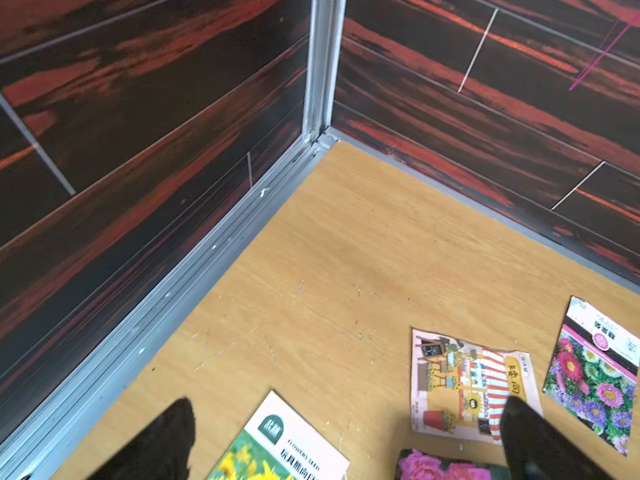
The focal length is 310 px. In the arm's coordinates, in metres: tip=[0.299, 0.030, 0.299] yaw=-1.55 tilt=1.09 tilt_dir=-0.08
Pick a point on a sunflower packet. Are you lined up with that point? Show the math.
Sunflower packet: pixel (271, 464)
Spot straight below the gripper: (289, 454)
Error right in the picture ≈ -0.018 m
Error up in the picture ≈ -0.008 m
Picture right, in the arm's axes = (cos(yaw), sin(yaw)) = (cos(-1.55), sin(-1.55)) = (0.021, -1.000)
Picture up, in the arm's axes = (-sin(yaw), cos(yaw)) = (1.000, 0.021)
Move = error right × picture right + error up × picture up = -0.018 × (0.021, -1.000) + (-0.008) × (1.000, 0.021) = (-0.008, 0.018) m
New position = tip + move = (0.299, 0.030) + (-0.008, 0.018) = (0.291, 0.048) m
Length of the move = √((-0.008)² + 0.018²) = 0.01970 m
Lined up (within 0.02 m)? 0.01970 < 0.02, so yes
